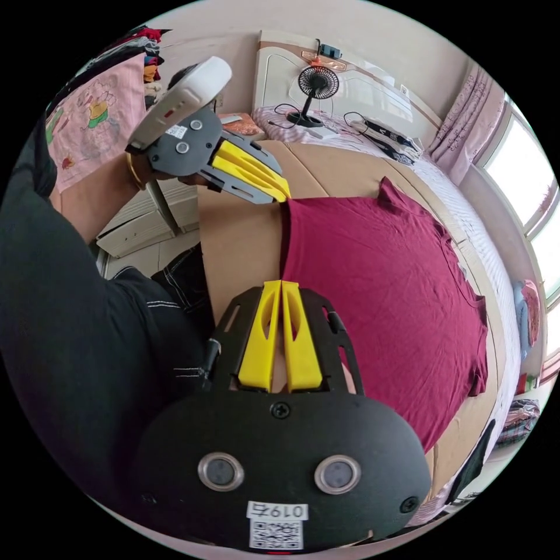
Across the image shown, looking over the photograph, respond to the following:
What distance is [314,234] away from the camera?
0.306m

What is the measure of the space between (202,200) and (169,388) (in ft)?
1.201

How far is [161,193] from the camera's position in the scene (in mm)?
810

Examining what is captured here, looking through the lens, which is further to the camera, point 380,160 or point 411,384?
point 380,160

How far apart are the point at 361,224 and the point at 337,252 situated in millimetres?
123

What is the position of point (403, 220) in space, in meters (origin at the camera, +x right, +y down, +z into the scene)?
(0.378, -0.196, 0.398)

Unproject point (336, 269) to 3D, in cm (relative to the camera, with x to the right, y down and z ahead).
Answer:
(10.1, -2.7, 28.4)

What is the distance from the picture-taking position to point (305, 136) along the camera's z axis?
0.568m

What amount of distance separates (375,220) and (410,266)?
0.145m

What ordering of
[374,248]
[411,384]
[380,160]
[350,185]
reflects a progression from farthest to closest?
[380,160] → [350,185] → [374,248] → [411,384]

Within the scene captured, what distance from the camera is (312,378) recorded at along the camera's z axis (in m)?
0.060

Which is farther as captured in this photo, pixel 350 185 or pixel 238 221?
pixel 350 185

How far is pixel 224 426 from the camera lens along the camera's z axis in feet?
0.128

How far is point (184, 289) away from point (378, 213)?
49.9cm

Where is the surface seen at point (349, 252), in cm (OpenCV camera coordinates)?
(13.5, -6.3, 30.3)

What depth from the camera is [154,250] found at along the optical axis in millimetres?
1053

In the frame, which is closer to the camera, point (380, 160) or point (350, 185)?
point (350, 185)

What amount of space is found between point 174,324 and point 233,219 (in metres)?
0.223

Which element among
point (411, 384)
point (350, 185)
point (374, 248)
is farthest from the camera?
point (350, 185)

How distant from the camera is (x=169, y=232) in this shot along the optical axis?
1.054 meters

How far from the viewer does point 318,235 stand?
1.005ft

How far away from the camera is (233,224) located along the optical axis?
0.304m

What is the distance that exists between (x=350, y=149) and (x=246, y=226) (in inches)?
30.56
